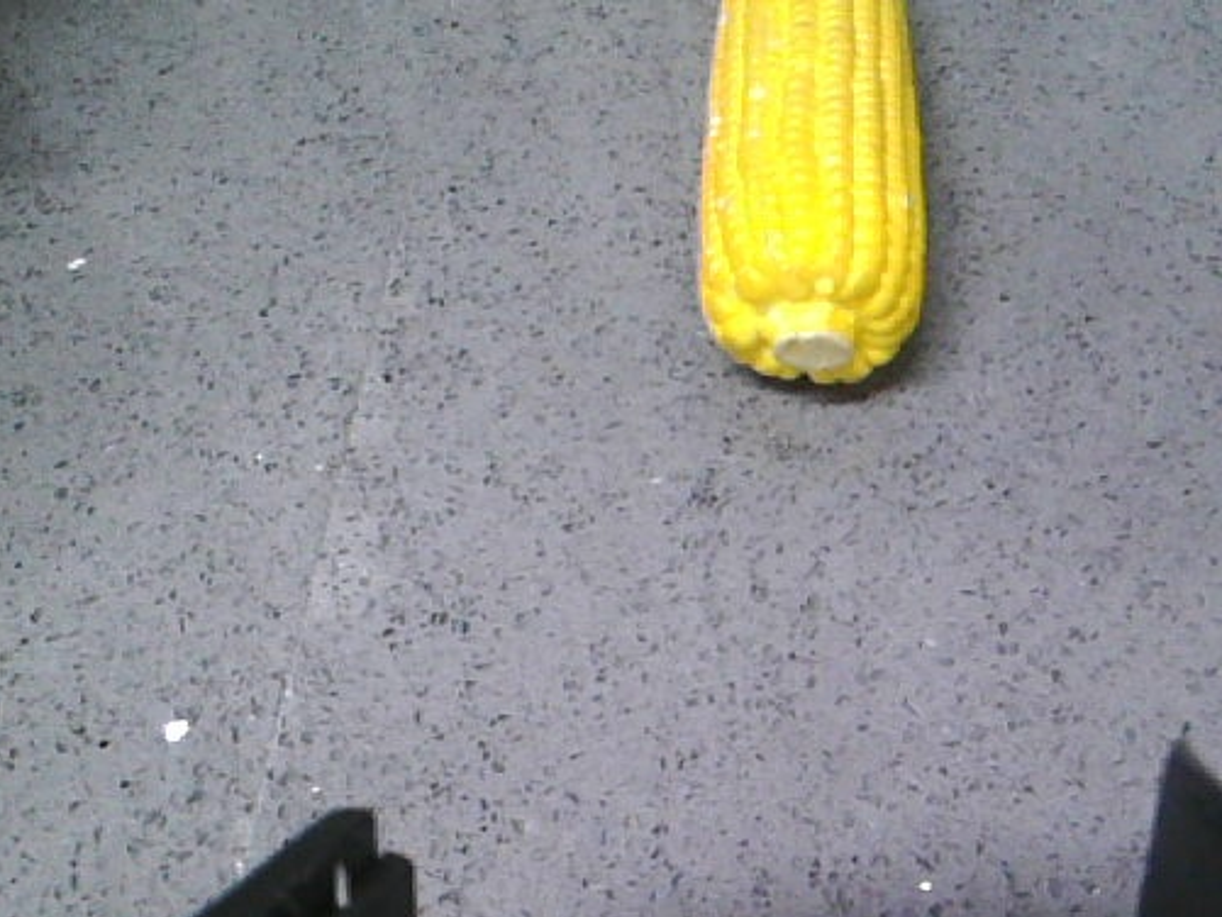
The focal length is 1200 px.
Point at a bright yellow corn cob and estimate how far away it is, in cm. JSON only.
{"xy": [813, 176], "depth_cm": 26.2}
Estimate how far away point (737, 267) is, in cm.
26.1
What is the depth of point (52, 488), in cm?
27.7
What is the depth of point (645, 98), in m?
0.34
